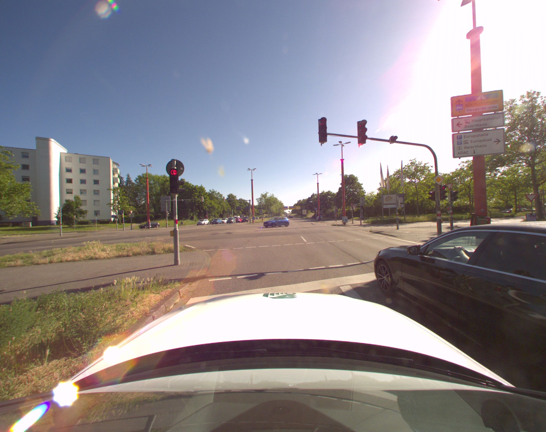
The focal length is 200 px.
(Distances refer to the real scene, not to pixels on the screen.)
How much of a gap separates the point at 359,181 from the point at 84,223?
78.0 metres

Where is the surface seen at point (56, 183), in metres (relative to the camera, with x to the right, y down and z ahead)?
(-53.84, -7.56, 50.04)

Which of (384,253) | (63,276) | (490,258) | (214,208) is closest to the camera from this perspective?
(490,258)

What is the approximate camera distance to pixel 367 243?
10.9 meters

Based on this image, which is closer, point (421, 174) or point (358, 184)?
point (421, 174)

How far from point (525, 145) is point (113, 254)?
121 feet

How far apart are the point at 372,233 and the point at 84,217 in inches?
2744

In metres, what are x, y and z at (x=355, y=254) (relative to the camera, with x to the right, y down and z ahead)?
(3.08, 1.54, 8.00)

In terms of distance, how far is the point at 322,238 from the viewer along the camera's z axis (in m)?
13.6

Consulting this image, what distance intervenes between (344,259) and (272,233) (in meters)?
11.7

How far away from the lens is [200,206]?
65.9 meters

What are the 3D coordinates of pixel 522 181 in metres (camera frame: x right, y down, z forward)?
(27.53, -3.69, 22.86)

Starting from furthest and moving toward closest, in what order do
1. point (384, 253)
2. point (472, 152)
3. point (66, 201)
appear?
point (66, 201) → point (472, 152) → point (384, 253)

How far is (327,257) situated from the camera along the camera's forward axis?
302 inches

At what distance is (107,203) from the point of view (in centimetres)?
5662

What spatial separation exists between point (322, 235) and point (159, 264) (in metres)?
11.5

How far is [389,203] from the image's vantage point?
113 ft

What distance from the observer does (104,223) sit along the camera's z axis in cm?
5214

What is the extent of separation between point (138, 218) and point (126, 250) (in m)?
57.3

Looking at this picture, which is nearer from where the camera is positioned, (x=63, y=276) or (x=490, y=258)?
(x=490, y=258)

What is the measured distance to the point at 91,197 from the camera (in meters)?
54.9

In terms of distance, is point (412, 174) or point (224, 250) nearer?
point (224, 250)

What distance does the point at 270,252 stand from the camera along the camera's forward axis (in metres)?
8.96
